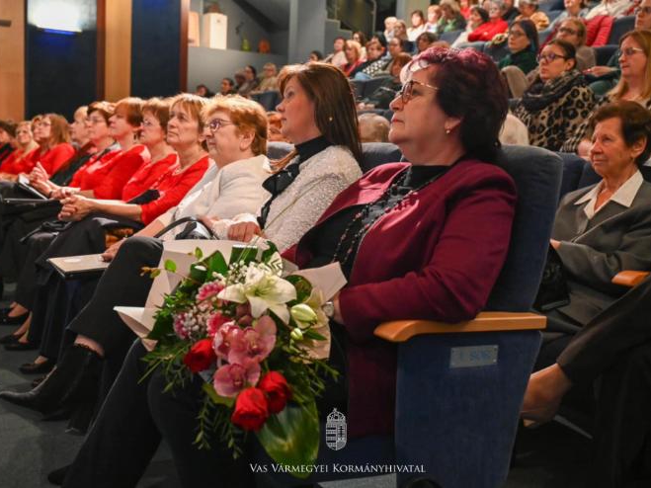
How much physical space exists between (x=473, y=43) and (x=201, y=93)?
3.75m

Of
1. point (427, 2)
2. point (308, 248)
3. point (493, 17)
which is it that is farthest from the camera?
point (427, 2)

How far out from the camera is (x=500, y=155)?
1.50 metres

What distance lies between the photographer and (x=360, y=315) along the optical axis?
1.35 m

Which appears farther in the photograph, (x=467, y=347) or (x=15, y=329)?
(x=15, y=329)

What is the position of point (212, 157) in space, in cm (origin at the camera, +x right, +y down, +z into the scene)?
(-38, -29, 257)

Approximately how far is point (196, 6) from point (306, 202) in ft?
31.0

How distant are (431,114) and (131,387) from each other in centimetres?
80

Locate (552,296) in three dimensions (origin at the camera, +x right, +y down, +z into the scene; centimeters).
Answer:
(60, 14, 200)

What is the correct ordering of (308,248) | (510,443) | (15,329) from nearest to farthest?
1. (510,443)
2. (308,248)
3. (15,329)

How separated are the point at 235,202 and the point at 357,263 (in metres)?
0.96

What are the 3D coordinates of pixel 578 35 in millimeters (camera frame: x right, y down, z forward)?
(1434, -1184, 4321)

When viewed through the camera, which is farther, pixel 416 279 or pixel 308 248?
pixel 308 248

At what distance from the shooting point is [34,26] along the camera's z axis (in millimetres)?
8348

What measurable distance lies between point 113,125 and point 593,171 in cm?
227

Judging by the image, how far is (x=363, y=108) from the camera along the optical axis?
5.32m

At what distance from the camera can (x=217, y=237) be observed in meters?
2.18

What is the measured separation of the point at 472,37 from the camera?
6456 millimetres

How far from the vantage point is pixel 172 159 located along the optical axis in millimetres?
3279

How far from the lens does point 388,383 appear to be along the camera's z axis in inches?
54.3

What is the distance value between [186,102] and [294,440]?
206cm

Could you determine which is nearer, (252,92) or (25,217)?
(25,217)

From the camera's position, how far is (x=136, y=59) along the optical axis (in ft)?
28.0
